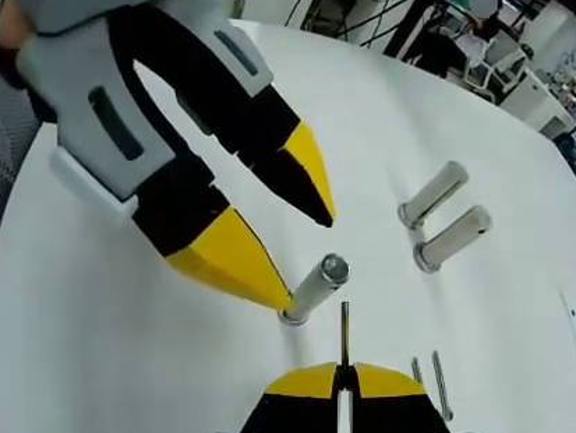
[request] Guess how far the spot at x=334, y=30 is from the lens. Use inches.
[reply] 80.0 in, roughly.
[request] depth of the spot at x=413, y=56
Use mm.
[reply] 1861 mm.
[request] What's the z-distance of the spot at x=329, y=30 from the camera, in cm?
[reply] It's about 206.0 cm away.
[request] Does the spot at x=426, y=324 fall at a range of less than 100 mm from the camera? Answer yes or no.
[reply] no
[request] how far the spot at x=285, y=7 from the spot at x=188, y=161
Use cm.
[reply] ~188.6 cm
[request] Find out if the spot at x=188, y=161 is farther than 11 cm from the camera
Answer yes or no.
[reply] no
